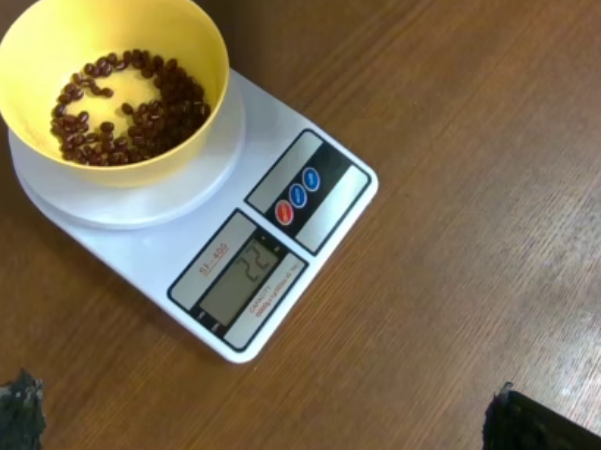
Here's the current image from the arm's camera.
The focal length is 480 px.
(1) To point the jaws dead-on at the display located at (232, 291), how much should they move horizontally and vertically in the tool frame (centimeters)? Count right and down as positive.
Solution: [-2.2, +7.6]
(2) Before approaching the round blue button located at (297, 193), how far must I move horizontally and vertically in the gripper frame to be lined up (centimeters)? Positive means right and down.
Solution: [+1.7, +3.2]
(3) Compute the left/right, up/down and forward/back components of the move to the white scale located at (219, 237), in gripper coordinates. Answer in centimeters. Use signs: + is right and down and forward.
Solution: [-3.0, +5.0, +18.8]
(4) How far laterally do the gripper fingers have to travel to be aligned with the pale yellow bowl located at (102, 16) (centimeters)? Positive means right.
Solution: -9.9
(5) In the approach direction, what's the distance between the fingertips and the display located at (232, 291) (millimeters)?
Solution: 168
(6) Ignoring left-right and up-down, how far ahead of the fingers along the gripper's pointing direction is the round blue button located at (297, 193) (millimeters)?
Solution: 214
